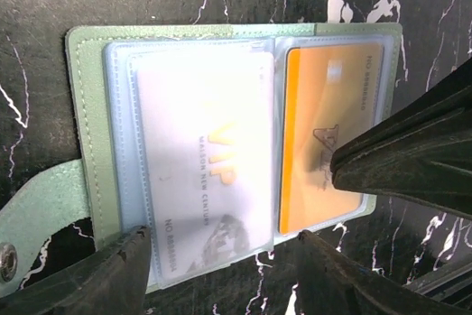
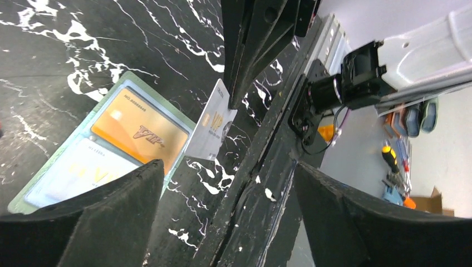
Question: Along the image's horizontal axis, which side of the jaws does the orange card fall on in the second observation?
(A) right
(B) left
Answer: B

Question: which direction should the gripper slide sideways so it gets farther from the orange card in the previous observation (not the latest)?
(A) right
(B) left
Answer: B

